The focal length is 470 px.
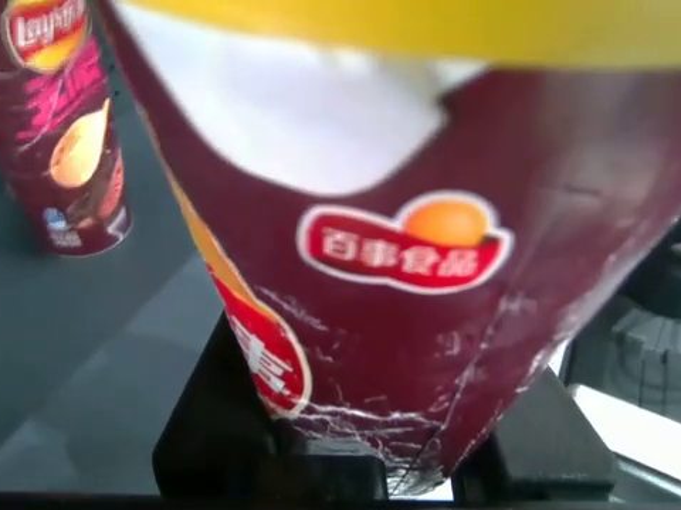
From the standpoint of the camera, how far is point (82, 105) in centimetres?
24.5

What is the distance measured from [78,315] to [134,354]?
0.151ft

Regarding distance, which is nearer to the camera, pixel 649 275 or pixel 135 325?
pixel 135 325

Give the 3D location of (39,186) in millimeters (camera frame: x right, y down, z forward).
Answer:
(-171, -39, 258)

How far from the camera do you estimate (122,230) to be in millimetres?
326

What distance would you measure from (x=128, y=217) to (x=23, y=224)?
0.072 m

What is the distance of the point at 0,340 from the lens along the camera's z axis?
26.8cm

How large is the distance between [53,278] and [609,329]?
0.470 meters

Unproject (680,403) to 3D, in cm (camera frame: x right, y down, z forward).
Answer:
(28.9, 12.6, 40.9)

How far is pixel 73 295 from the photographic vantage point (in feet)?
0.972

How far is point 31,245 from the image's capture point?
0.311 m

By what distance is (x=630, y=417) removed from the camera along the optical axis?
15.46 inches

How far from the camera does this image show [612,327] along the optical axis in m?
0.452

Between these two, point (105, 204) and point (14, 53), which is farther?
point (105, 204)

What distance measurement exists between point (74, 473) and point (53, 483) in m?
0.010

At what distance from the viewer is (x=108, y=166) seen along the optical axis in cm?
28.4

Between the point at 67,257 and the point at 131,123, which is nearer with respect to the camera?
the point at 67,257
